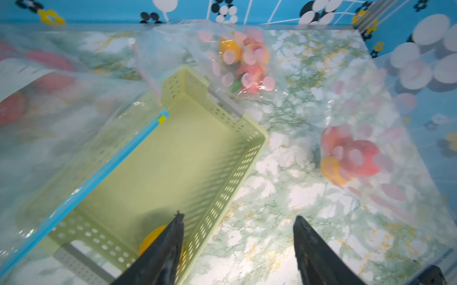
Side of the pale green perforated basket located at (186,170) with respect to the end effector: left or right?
Left
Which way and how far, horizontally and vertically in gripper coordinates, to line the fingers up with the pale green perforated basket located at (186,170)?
Left 10.1 cm / down 12.2 cm
